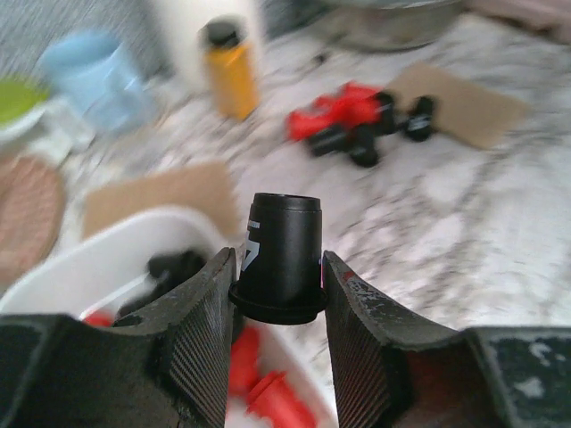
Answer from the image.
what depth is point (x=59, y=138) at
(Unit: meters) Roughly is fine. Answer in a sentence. From where the picture was taken, point (x=59, y=138) is about 0.40 meters away.
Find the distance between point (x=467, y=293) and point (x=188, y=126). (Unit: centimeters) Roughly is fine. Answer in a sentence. The Euclidean distance from point (x=467, y=293) to point (x=188, y=126) measures 36 centimeters.
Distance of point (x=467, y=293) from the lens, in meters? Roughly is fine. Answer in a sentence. From the viewpoint of this photo, point (x=467, y=293) is 0.28 meters away.
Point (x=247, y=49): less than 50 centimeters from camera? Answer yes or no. yes
